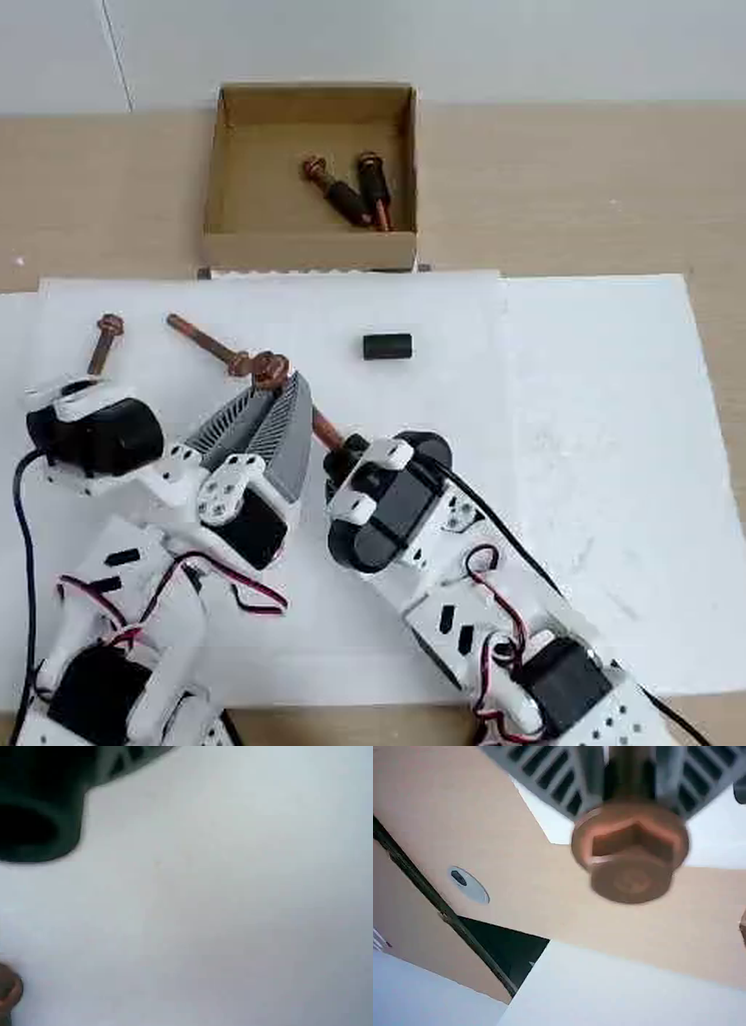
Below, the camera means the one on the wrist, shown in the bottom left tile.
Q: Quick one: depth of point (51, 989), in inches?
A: 7.7 inches from the camera.
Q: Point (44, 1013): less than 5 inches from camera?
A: Nope.
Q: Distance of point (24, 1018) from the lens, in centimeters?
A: I'd say 18.3 centimeters.
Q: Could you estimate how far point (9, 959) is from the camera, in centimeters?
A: 20.2 centimeters from the camera.
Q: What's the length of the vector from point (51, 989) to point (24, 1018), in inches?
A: ~0.8 inches
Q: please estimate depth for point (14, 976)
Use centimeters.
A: 19.6 centimeters.
